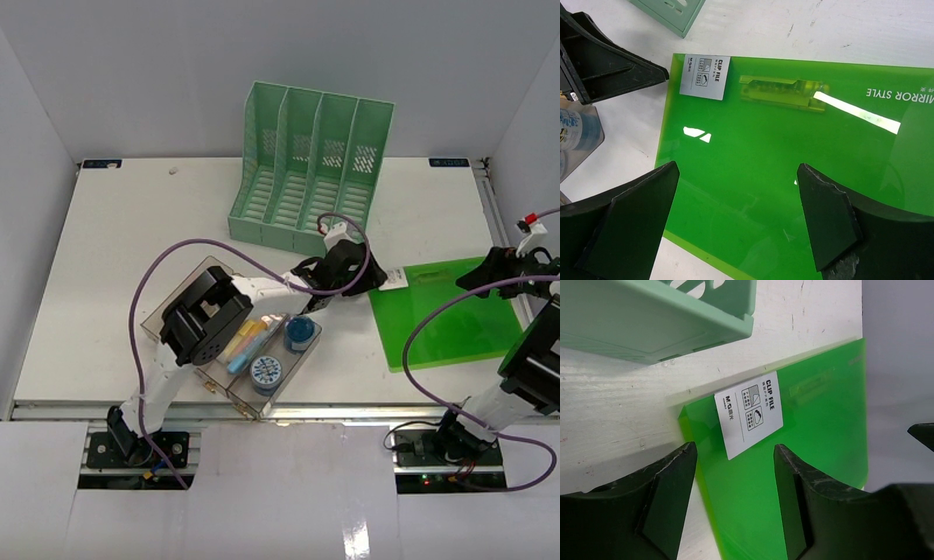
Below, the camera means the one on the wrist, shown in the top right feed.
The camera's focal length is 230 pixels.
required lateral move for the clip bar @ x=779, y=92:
right
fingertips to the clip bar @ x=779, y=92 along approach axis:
12.1 cm
